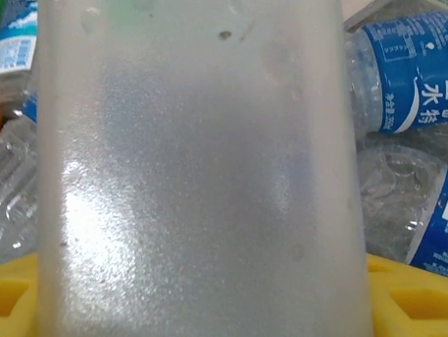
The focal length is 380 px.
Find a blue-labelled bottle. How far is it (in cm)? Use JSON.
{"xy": [421, 69], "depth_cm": 18.8}
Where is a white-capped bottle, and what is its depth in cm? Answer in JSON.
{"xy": [436, 216], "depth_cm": 16.4}
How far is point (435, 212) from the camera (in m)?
0.17
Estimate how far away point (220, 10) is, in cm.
6.6
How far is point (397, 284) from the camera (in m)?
0.07
